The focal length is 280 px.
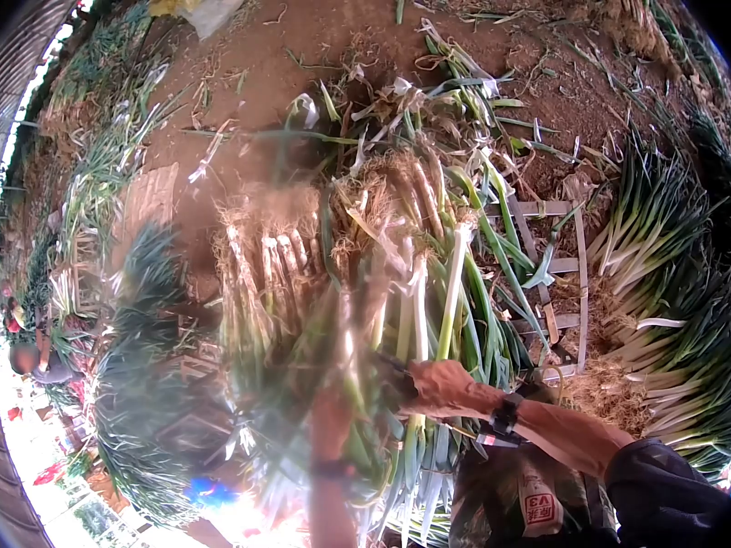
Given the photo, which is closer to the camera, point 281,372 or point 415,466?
point 415,466

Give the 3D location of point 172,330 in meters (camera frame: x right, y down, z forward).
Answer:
(-0.925, 0.261, 1.100)

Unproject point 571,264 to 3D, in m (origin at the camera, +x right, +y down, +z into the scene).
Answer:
(0.621, -0.034, 0.681)

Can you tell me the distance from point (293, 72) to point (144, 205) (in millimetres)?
1171

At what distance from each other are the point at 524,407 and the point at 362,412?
314 mm

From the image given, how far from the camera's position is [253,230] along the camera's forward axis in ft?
2.09

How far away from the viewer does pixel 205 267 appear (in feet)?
3.94

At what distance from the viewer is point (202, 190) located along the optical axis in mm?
1179

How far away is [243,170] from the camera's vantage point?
3.692 feet

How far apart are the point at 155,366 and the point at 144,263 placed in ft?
1.91

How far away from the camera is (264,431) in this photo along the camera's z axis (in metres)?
0.55

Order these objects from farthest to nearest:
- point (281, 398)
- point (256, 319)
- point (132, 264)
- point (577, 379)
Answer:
point (132, 264)
point (577, 379)
point (256, 319)
point (281, 398)

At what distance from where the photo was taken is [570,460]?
8.39 inches

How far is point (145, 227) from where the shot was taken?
1299 mm

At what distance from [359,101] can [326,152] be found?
27.4cm

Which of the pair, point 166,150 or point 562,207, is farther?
point 166,150

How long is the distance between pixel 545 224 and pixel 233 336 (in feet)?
3.82

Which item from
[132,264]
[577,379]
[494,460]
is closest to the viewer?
[494,460]

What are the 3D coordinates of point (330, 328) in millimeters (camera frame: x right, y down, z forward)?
(-77, 119, 604)

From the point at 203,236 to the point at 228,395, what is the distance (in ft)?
2.57

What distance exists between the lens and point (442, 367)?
40.6cm

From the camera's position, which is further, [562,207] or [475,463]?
[562,207]

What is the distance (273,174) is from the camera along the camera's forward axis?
1077 mm
